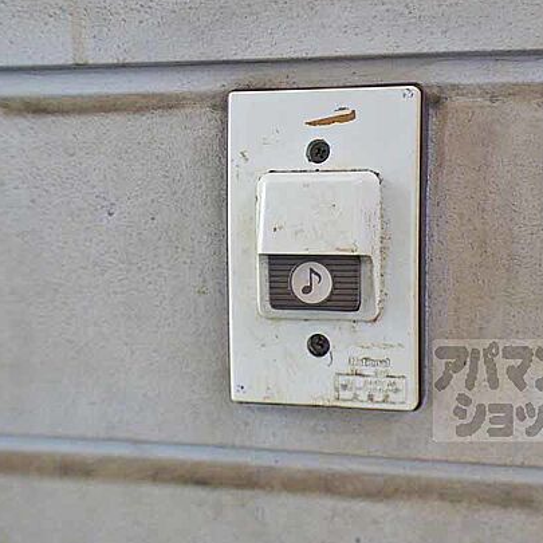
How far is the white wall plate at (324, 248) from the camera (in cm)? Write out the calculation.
Endpoints: (324, 89), (324, 406)
Physical size: about 11.7 cm
Size in the image = 406 - 89 = 317 px
Focal length: about 460 px
Depth = focal length * physical size / size in the image = 460 * 11.7 / 317 = 17.0 cm
